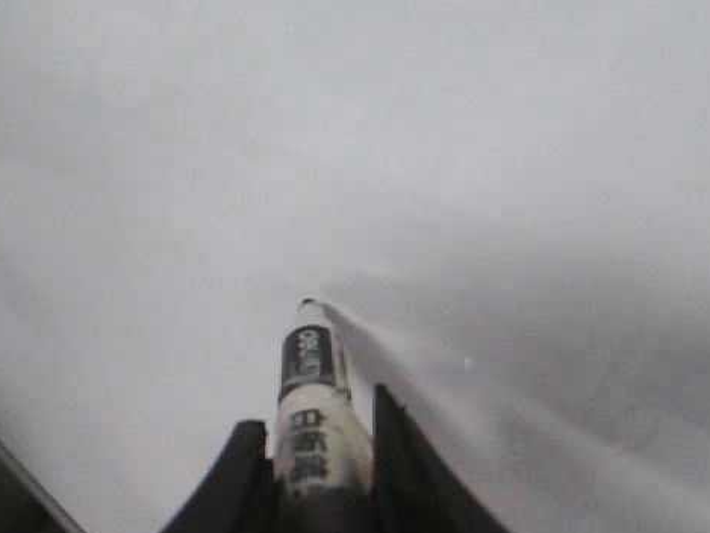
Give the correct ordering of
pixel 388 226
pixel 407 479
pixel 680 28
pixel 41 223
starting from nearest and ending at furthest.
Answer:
pixel 407 479, pixel 680 28, pixel 388 226, pixel 41 223

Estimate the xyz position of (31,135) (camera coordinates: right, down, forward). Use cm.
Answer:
(-12.9, -5.2, 29.3)

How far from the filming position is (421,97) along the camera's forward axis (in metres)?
0.18

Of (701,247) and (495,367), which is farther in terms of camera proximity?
(495,367)

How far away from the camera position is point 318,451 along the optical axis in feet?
0.32

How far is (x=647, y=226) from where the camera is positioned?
0.16 m

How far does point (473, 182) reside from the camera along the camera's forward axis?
180 mm

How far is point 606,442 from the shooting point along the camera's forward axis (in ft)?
0.59

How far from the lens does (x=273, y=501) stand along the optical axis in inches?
3.50

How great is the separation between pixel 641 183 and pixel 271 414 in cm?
14.3

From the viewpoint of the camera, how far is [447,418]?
20.0 cm

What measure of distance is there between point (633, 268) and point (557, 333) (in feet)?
0.08

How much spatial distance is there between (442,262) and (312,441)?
94mm

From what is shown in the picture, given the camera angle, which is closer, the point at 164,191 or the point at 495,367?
the point at 495,367

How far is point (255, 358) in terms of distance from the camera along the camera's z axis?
24.3cm

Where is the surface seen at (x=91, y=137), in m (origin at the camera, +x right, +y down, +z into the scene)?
(-0.093, -0.046, 0.259)

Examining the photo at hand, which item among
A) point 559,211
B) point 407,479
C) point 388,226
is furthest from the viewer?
point 388,226

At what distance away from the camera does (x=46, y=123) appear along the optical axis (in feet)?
0.92

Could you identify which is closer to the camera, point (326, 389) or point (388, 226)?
point (326, 389)

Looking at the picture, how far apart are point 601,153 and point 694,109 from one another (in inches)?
0.76

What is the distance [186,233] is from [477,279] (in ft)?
0.33

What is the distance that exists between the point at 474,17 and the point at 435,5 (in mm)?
10

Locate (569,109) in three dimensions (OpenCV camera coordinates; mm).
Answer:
(46, -34, 166)
